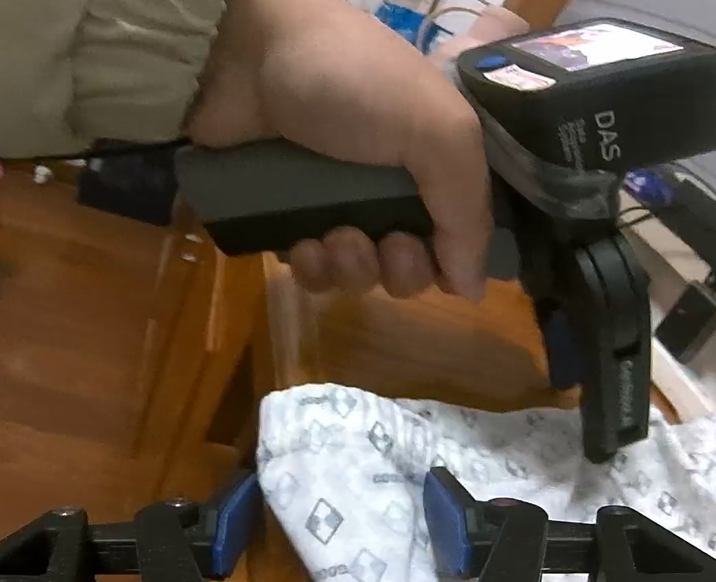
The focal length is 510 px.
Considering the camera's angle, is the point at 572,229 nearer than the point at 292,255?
Yes

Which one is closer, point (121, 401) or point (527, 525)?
point (527, 525)

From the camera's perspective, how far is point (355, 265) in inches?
7.20

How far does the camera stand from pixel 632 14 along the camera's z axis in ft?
2.343

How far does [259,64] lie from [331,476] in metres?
0.123

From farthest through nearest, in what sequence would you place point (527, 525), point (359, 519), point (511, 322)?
point (511, 322) → point (359, 519) → point (527, 525)

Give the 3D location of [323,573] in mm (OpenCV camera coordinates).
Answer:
(-8, 70, 116)

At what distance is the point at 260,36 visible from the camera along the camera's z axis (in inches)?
5.68

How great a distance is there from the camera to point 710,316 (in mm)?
373

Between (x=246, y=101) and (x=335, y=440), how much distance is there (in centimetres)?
10.8

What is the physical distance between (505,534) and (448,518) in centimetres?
2.4

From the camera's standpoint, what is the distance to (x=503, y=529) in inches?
3.18

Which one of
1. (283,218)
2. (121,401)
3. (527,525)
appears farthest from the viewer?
(121,401)

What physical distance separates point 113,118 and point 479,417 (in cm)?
17.6

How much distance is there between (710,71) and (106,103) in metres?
0.183

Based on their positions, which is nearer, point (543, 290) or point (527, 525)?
point (527, 525)

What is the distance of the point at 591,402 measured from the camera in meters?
0.166

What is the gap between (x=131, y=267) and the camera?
1.495 metres

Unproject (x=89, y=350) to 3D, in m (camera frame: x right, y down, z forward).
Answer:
(-0.655, 0.132, 1.148)

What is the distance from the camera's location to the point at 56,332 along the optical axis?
1.145m

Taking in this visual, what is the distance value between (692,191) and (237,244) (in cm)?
46.5

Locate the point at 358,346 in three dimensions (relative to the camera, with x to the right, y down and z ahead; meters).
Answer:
(0.000, 0.025, 0.234)

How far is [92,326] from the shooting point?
121.6cm
